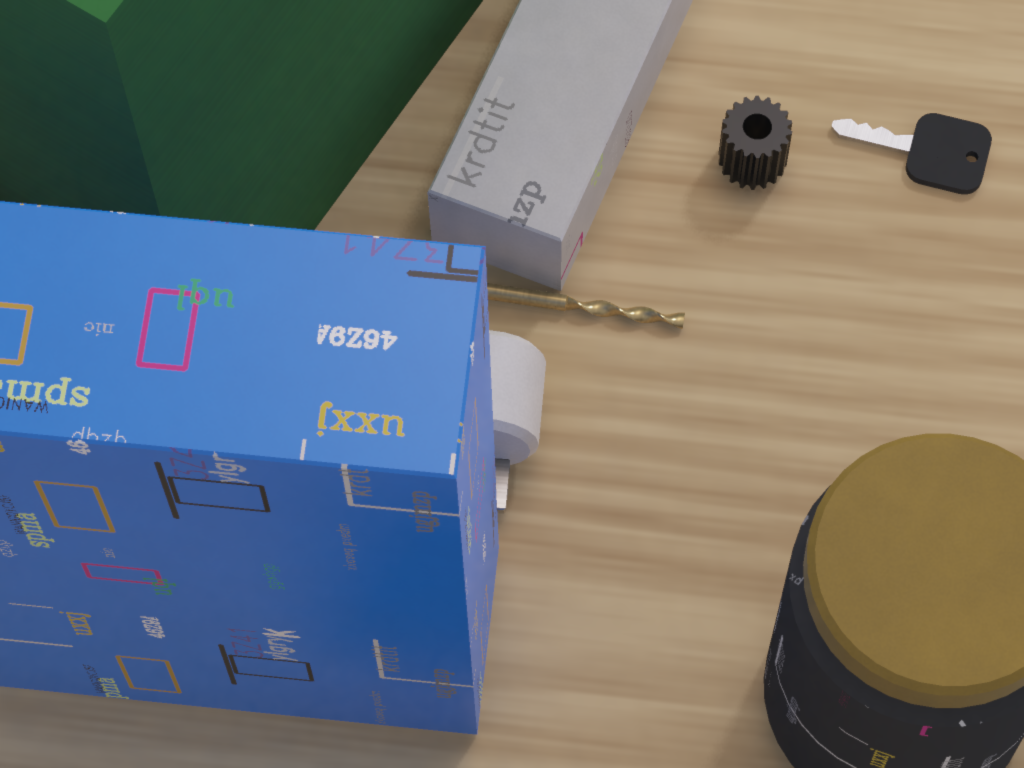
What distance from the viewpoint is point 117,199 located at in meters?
0.792

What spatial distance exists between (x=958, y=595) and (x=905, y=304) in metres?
0.184

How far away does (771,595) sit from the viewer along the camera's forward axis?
858mm

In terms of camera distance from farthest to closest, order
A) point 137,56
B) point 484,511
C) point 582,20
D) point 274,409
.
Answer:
point 582,20 → point 484,511 → point 137,56 → point 274,409

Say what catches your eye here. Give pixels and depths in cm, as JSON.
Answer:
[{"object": "gear", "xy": [755, 142], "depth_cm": 89.3}, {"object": "key", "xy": [932, 149], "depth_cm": 91.3}]

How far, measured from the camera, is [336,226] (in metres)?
0.908

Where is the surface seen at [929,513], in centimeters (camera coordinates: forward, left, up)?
(73.8, -10.9, -3.4)

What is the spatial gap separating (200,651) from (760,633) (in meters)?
0.173

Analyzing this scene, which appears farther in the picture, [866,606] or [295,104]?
[295,104]

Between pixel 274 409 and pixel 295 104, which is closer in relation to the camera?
pixel 274 409

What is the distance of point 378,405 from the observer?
2.139 feet

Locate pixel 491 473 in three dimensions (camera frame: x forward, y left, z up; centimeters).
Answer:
(78.5, 0.6, -2.5)

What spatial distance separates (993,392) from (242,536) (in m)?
0.287

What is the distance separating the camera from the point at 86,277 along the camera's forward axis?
66.5 cm

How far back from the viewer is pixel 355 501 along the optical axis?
666 mm

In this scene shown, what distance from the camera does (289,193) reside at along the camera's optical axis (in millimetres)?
868

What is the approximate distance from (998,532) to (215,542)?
203mm

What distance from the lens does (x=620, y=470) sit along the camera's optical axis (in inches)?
34.43
